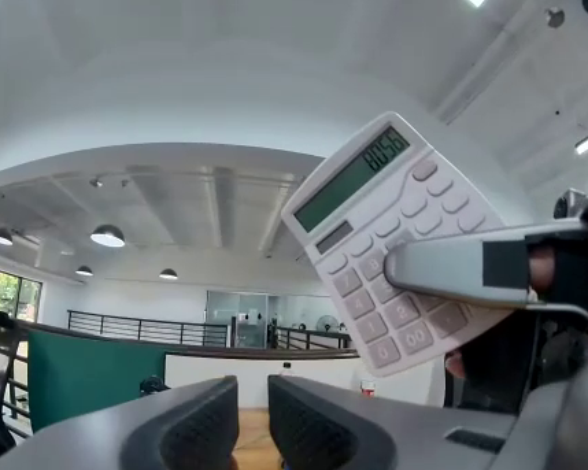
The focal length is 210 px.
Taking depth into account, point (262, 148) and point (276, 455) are 140.1 centimeters apart.
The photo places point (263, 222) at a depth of 467.7 centimeters.
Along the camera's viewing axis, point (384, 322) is 11.9 centimeters out.
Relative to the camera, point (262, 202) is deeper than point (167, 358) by 342.7 centimeters.
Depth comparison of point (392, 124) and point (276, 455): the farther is point (276, 455).
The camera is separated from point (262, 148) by 122.5 centimeters.
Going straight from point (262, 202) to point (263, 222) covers 73.6 centimeters.
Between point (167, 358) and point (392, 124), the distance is 91.6 centimeters.
